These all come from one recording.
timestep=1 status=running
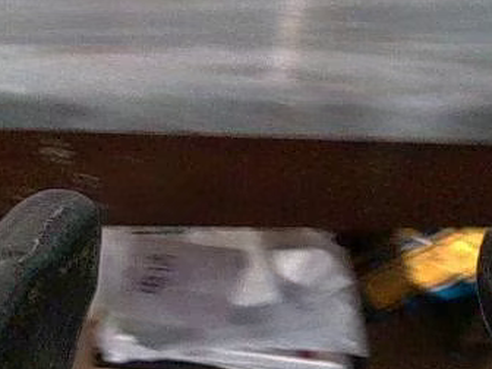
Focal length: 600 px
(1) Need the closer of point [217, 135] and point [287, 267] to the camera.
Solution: Point [217, 135].
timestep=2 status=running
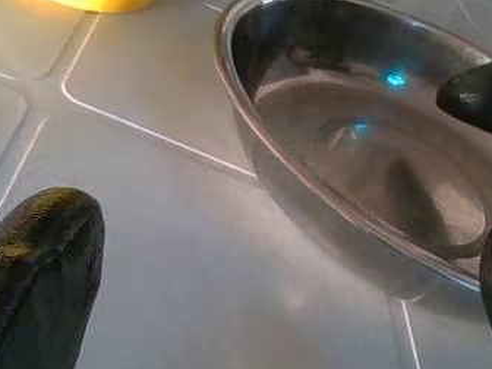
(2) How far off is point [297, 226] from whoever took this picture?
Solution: 168 mm.
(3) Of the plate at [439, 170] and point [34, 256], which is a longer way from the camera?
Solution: The plate at [439, 170].
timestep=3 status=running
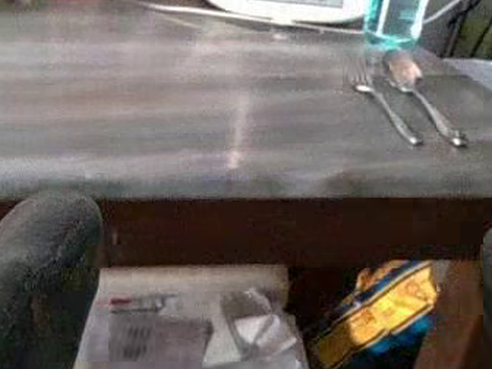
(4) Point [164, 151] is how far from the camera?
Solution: 396 mm.
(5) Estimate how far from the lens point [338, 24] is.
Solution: 754 mm.
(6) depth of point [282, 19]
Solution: 739 mm.
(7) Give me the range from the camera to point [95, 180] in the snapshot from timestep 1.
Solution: 225 mm.
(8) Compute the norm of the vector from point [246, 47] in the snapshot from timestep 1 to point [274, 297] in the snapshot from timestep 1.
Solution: 534 mm.
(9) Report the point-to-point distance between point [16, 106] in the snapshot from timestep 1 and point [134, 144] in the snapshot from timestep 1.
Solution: 41 mm.
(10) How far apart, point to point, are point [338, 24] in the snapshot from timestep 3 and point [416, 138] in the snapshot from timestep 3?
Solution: 343 mm.
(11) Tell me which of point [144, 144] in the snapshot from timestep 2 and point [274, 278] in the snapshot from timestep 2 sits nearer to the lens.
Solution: Point [274, 278] in the snapshot from timestep 2.
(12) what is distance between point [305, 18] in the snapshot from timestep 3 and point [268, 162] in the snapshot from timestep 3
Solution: 389 mm.
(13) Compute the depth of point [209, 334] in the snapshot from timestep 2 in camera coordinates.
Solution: 131 mm.
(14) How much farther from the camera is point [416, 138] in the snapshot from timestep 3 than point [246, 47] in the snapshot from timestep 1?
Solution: 225 mm.
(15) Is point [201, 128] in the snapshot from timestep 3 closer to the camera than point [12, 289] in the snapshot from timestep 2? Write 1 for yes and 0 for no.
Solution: 0
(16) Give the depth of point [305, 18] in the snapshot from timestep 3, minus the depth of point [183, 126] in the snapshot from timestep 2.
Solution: 543 mm.
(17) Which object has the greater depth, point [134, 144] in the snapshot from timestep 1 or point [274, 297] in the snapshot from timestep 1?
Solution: Point [274, 297] in the snapshot from timestep 1.
